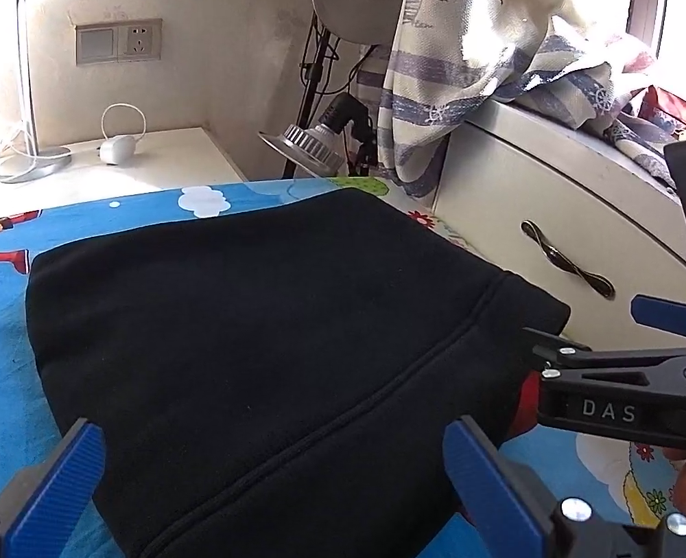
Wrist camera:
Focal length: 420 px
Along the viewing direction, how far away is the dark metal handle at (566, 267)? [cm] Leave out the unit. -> 37.3
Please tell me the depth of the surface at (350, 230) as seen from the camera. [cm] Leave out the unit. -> 32.8
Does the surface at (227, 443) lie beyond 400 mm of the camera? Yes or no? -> no
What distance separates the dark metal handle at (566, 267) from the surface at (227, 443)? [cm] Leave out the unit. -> 34.9
